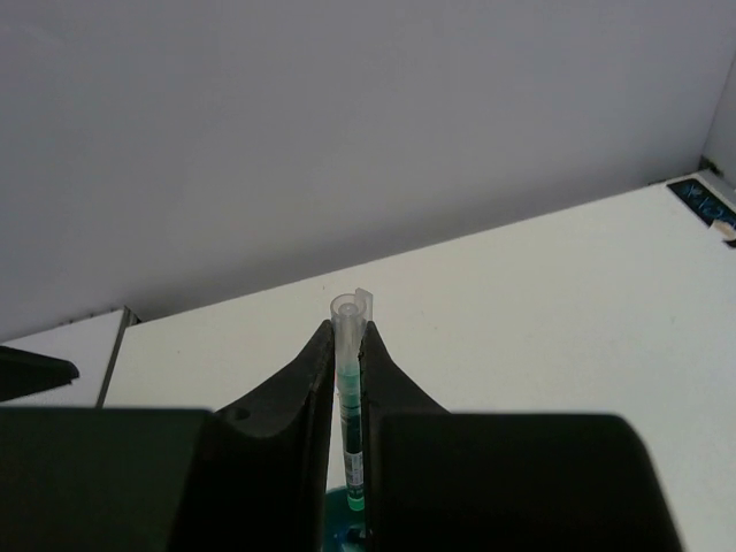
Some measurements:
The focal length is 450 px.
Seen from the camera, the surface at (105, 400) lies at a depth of 48.6 cm.
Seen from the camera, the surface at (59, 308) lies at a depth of 56.9 cm.
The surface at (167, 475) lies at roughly 3.2 cm from the camera.
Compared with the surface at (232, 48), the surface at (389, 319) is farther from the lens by 8.1 cm.
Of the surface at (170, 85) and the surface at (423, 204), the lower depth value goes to the surface at (170, 85).
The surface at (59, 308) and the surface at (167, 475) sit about 65.8 cm from each other.
